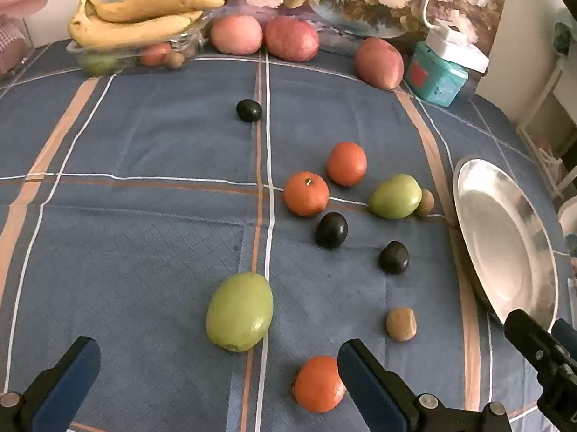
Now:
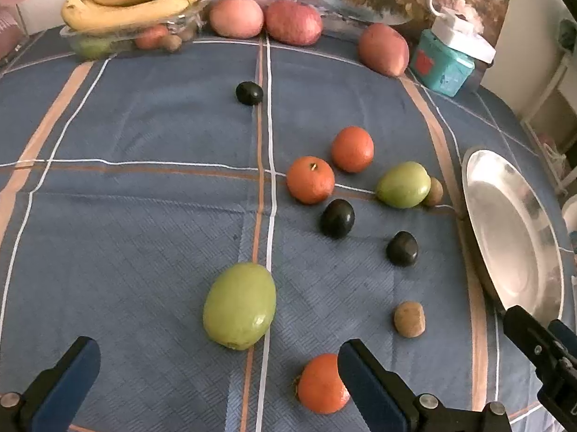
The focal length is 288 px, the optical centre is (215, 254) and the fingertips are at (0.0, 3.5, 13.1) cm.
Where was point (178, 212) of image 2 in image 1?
[182, 225]
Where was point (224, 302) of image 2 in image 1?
[225, 308]
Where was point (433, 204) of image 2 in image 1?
[424, 214]
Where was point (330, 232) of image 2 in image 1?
[325, 243]
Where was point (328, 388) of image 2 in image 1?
[323, 389]
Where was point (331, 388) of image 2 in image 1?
[325, 389]
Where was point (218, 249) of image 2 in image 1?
[219, 259]
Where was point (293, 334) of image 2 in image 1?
[290, 339]
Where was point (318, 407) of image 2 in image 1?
[314, 407]
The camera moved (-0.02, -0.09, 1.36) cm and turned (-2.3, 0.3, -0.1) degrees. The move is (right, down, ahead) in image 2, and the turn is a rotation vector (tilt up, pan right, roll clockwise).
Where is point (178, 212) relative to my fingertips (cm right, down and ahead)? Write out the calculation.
Same point in image 1: (182, 225)
Lens distortion: small
Corrected for the turn = (182, 225) rotated by (2.3, -0.3, 0.1) degrees = (180, 213)
Disparity in x = 180 - 178 = 2 px, too small to triangulate
Estimated depth ~ 20.5 cm
Right of the camera = (x - centre x) * depth / focal length = (178 - 215) * 20.5 / 288 = -2.6 cm
Down from the camera = (y - centre y) * depth / focal length = (212 - 254) * 20.5 / 288 = -3.0 cm
Offset = (right, down, depth) - fingertips = (-2.6, -3.0, 20.5) - (0.0, 3.5, 13.1) = (-2.6, -6.5, 7.4) cm
Would the fingertips close on that exact spot? no
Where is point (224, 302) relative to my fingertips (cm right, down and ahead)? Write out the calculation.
Same point in image 1: (225, 308)
Lens distortion: small
Corrected for the turn = (225, 308) rotated by (2.3, -0.3, 0.1) degrees = (223, 296)
Disparity in y = 296 - 302 = -6 px, too small to triangulate
Estimated depth ~ 15.0 cm
Right of the camera = (x - centre x) * depth / focal length = (224 - 215) * 15.0 / 288 = 0.5 cm
Down from the camera = (y - centre y) * depth / focal length = (302 - 254) * 15.0 / 288 = 2.5 cm
Offset = (right, down, depth) - fingertips = (0.5, 2.5, 15.0) - (0.0, 3.5, 13.1) = (0.5, -1.0, 1.9) cm
Would the fingertips close on that exact spot? no
